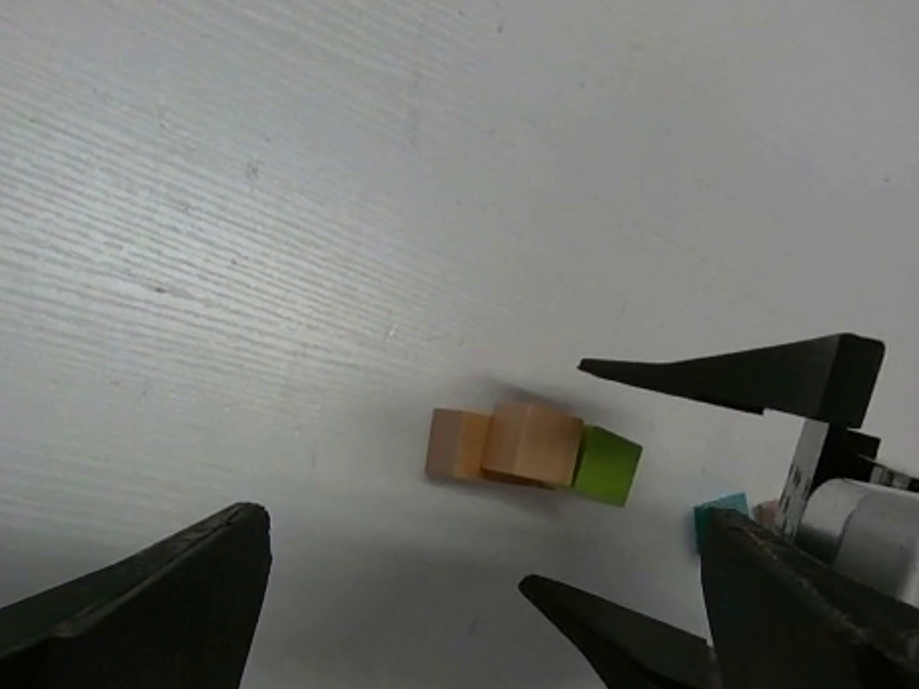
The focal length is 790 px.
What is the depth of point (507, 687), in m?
0.332
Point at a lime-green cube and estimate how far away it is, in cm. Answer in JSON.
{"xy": [607, 457], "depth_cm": 29.0}
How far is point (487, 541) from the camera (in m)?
0.323
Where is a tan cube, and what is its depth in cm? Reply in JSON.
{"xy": [535, 439], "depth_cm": 27.4}
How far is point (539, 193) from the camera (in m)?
0.326
